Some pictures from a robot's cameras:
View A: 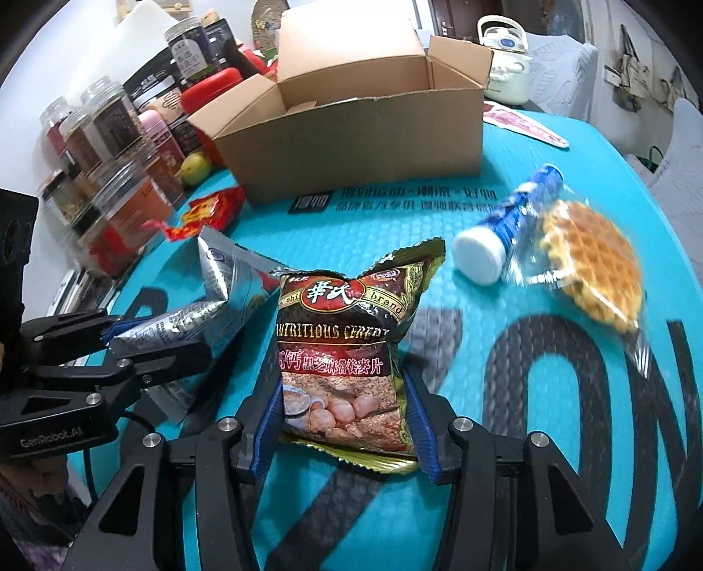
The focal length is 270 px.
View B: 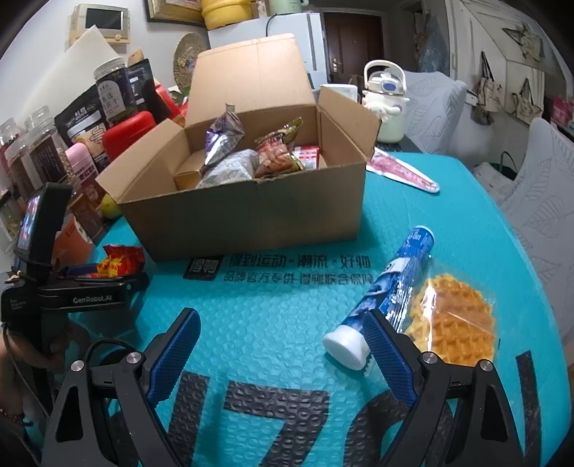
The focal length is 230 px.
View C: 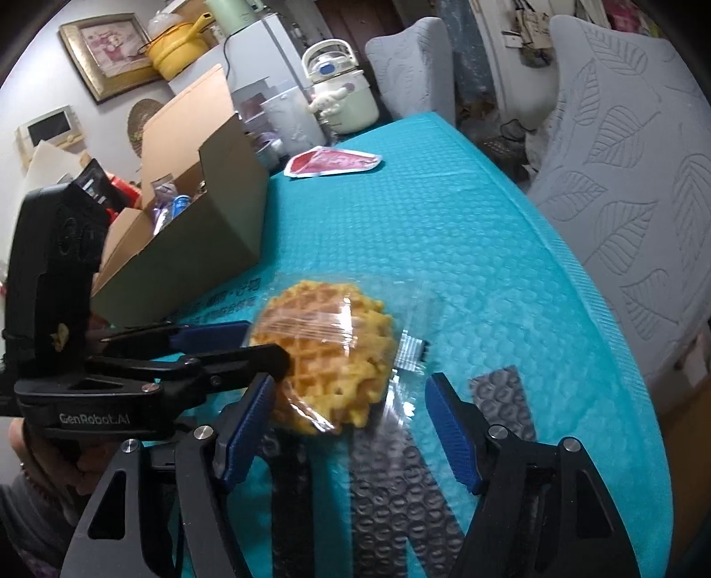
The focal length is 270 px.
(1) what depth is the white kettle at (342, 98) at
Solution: 13.9 inches.
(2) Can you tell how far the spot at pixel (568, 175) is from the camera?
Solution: 12.1 inches.
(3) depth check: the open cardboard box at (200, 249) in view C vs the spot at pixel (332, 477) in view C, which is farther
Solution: The open cardboard box at (200, 249) in view C.
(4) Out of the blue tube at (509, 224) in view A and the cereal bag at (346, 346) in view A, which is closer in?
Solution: The cereal bag.
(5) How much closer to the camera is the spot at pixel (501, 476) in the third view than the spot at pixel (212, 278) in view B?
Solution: 5.9 inches.
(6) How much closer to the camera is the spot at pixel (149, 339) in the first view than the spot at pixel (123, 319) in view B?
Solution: 2.5 inches.
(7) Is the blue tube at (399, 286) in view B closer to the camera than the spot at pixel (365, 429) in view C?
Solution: No.
